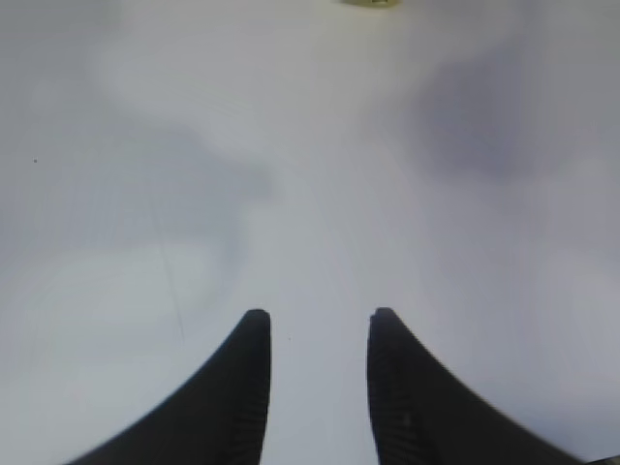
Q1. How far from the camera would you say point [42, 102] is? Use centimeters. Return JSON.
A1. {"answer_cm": 25.6}

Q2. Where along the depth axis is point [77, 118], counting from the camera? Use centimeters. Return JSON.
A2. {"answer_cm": 25.8}

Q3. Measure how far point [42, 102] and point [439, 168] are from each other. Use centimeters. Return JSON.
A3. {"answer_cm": 22.0}

